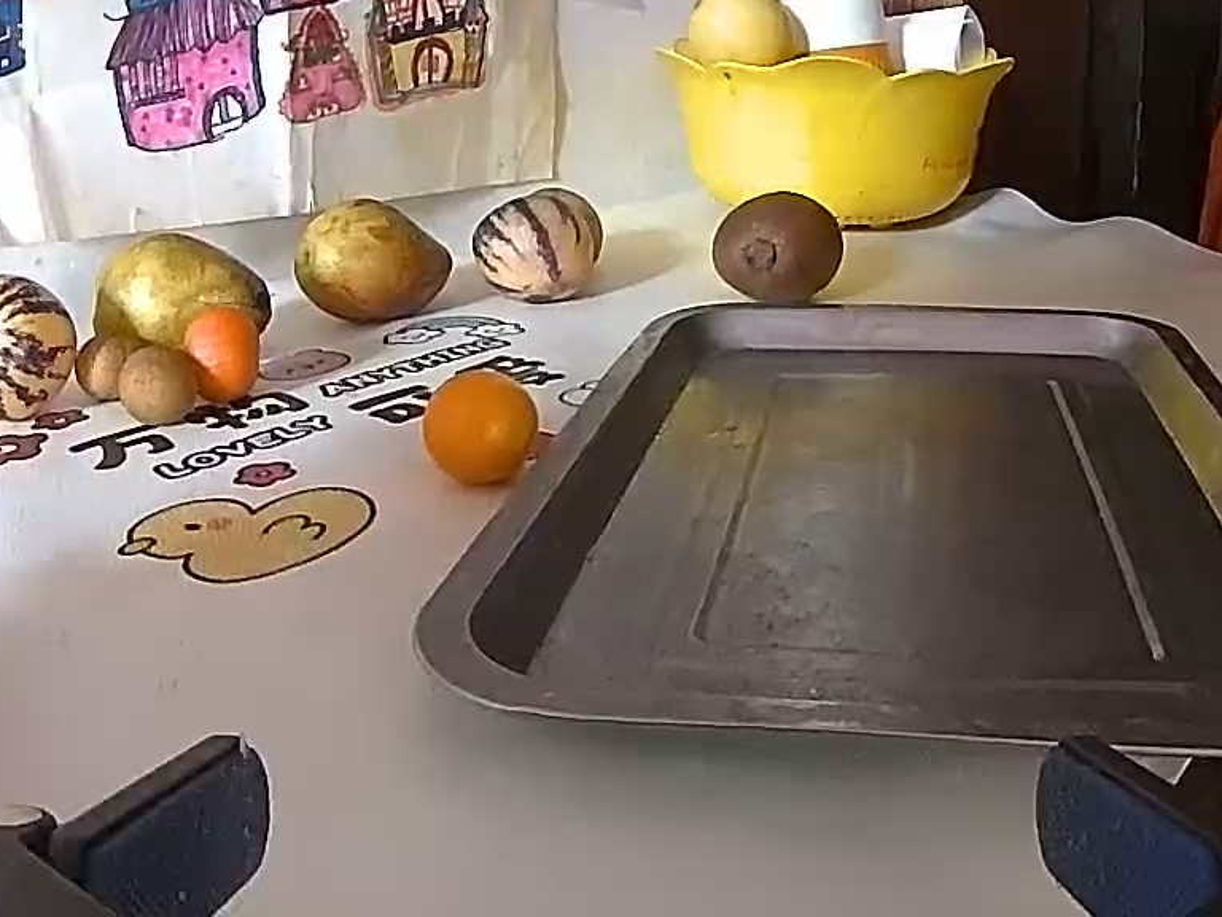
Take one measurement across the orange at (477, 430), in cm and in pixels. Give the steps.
Physical size: about 3.2 cm
Edges: (455, 477), (505, 376)
Size in pixels = sqrt((505 - 455)^2 + (477 - 376)^2) = 113 px
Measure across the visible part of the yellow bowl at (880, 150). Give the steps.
Physical size: about 16.5 cm
Edges: (686, 134), (977, 142)
Size in pixels = sqrt((977 - 686)^2 + (142 - 134)^2) = 291 px
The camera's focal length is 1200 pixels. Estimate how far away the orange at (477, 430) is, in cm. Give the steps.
Distance = focal length * physical size / size in pixels = 1200 * 3.2 / 113 = 34.0 cm
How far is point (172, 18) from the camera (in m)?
0.489
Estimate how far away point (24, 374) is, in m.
0.373
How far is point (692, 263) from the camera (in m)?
0.590
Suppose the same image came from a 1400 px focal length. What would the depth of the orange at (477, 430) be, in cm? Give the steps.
Distance = focal length * physical size / size in pixels = 1400 * 3.2 / 113 = 39.6 cm
